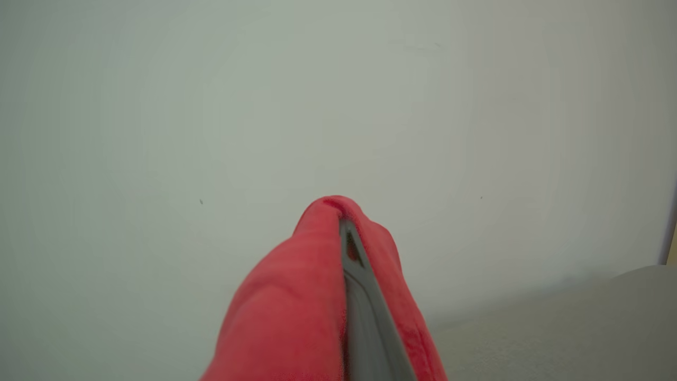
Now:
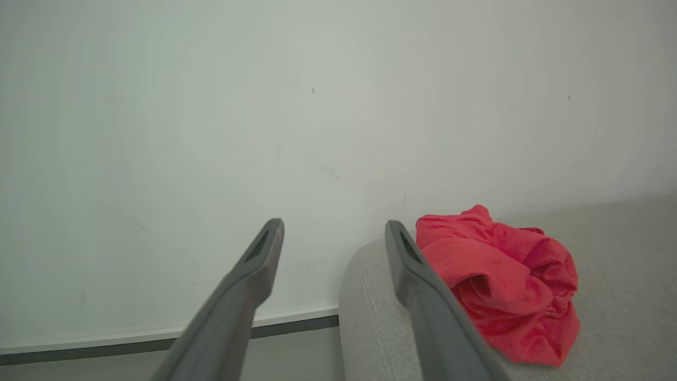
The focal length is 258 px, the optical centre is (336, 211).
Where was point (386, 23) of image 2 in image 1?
[305, 127]
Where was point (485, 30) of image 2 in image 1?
[412, 134]
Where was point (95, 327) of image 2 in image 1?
out of view
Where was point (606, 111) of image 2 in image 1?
[543, 203]
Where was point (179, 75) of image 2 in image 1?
[53, 183]
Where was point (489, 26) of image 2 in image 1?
[416, 130]
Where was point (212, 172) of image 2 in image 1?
[95, 293]
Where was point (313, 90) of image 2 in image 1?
[223, 197]
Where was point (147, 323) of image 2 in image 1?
out of view
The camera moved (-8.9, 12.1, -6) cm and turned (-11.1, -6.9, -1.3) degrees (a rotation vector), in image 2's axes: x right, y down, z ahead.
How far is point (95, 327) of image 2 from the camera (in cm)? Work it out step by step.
In image 1: out of view, so can't triangulate
Depth by eye ≈ 64.2 cm
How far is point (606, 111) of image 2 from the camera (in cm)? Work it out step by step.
In image 1: (543, 203)
Lens distortion: too large to triangulate
Depth by eye ≈ 56.2 cm
